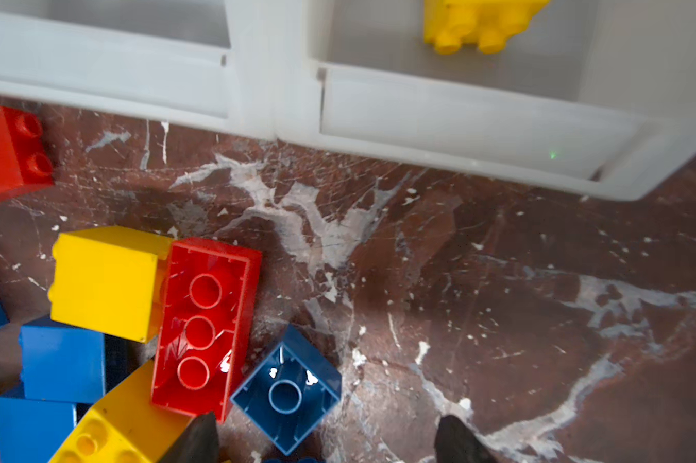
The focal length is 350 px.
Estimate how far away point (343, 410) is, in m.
0.160
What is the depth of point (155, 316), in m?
0.135
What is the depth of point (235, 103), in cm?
11.1
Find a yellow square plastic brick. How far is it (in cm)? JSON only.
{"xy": [105, 292], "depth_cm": 13.0}
